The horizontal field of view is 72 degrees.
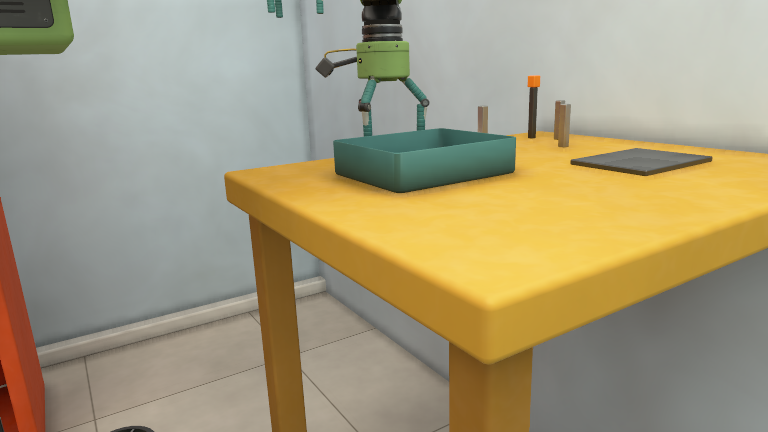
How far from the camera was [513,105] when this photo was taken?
4.033ft

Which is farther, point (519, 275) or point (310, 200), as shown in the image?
point (310, 200)

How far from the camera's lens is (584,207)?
55.1cm

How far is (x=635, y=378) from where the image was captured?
42.40 inches

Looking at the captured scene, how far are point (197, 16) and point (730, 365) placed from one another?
6.139 feet

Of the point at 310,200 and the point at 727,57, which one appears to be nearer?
the point at 310,200

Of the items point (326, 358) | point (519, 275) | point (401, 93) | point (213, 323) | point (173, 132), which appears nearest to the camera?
point (519, 275)

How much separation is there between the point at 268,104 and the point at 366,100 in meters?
1.40

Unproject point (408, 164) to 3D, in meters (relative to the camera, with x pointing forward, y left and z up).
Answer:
(0.633, -0.029, 0.061)

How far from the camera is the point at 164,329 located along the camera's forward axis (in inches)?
79.12

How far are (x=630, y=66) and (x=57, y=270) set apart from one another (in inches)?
72.88

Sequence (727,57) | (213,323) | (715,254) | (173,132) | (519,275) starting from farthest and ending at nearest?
(213,323) > (173,132) > (727,57) > (715,254) > (519,275)

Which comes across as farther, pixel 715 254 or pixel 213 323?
pixel 213 323

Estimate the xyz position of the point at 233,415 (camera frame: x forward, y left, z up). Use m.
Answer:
(1.531, 0.433, -0.574)

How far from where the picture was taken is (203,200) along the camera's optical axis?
204.7cm

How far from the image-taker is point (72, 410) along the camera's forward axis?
158.2cm

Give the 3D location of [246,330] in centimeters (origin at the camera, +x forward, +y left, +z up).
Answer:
(203.4, 52.6, -43.8)

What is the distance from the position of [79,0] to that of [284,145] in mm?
841

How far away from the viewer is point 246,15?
6.525ft

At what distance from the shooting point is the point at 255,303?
218.7 centimetres

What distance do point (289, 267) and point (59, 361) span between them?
1.45 m

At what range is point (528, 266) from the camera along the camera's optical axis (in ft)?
1.30

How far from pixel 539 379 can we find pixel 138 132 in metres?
1.54
